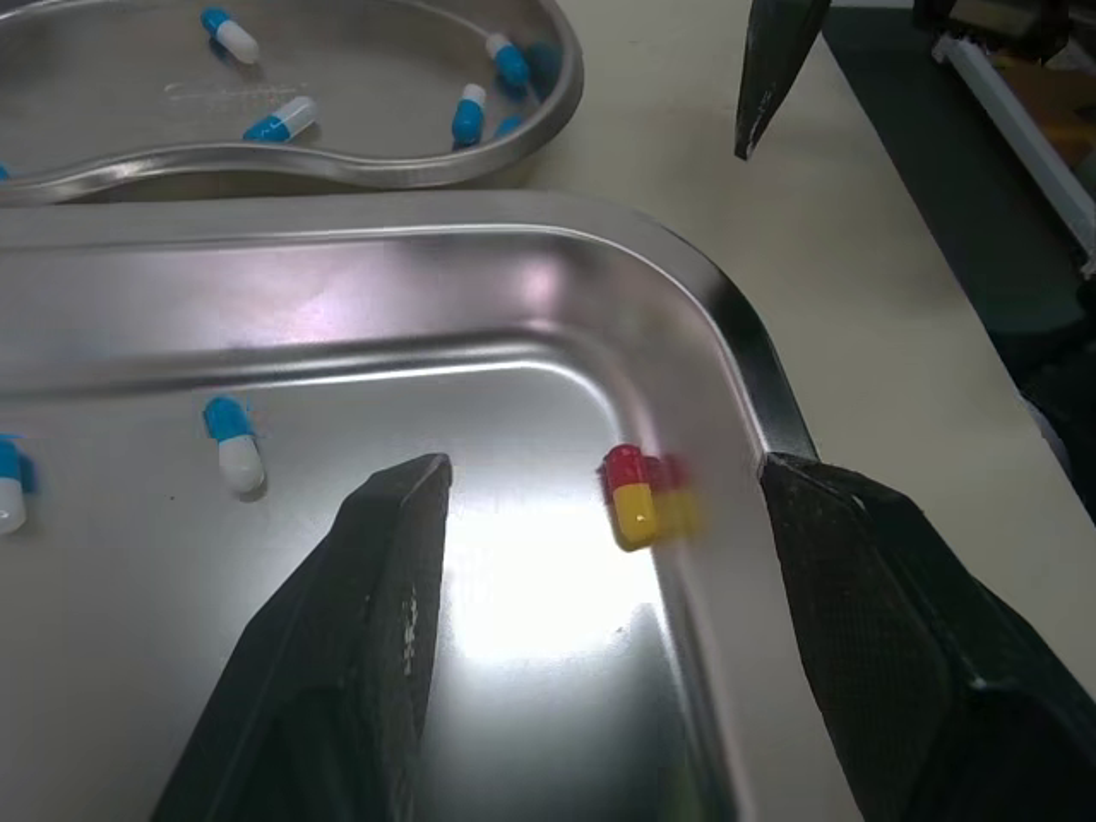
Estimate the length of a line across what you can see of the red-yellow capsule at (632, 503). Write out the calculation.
Actual size ≈ 2.0 cm
Opposite edges: (619, 446), (643, 545)
Size in the image = √((643 - 619)² + (545 - 446)²) = 102 px
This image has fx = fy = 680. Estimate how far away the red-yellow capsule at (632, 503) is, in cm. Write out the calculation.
Depth = focal length × actual size / size in the image = 680 × 2.0 / 102 = 13.3 cm
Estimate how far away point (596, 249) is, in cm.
13.9
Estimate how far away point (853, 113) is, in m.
0.21
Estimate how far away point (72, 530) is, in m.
0.12
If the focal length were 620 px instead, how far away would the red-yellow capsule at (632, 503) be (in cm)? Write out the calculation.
Depth = focal length × actual size / size in the image = 620 × 2.0 / 102 = 12.2 cm
